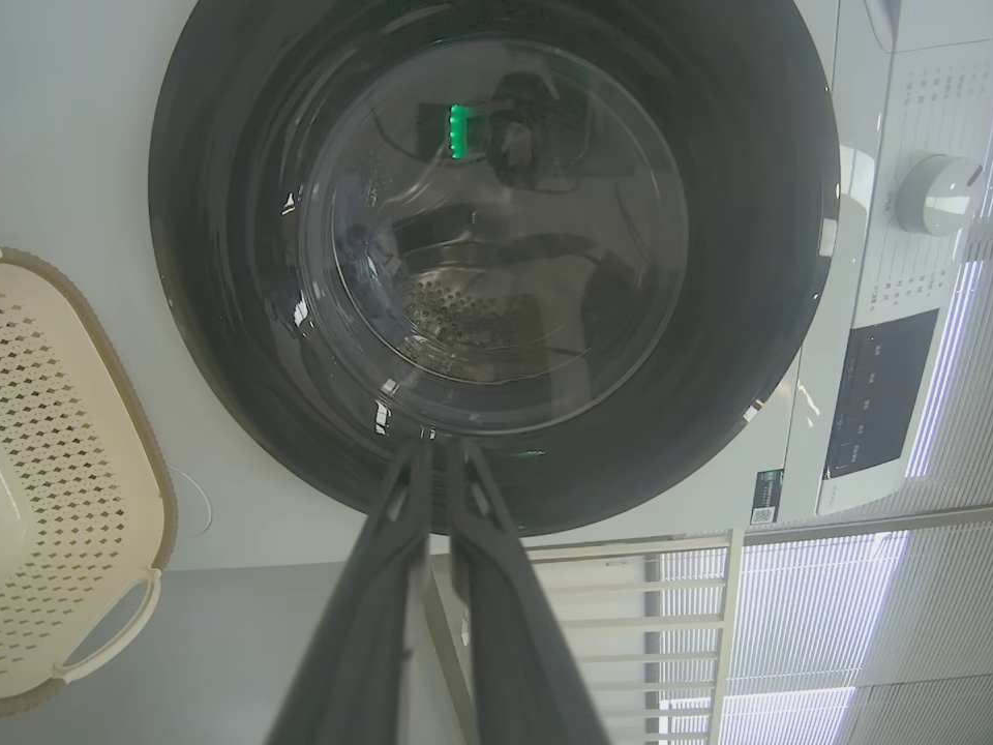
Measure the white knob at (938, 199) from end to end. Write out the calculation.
Actual size ≈ 5.4 cm
Endpoints: (933, 235), (946, 155)
Apparent size = √((946 − 933)² + (235 − 155)²) = 81 px
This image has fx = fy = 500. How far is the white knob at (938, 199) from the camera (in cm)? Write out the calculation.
Depth = focal length × actual size ÷ apparent size = 500 × 5.4 ÷ 81 = 33.3 cm
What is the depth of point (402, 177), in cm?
36.8
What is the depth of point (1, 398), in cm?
42.7
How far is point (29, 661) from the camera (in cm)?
34.6
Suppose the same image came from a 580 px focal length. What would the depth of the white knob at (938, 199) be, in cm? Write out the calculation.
Depth = focal length × actual size ÷ apparent size = 580 × 5.4 ÷ 81 = 38.7 cm
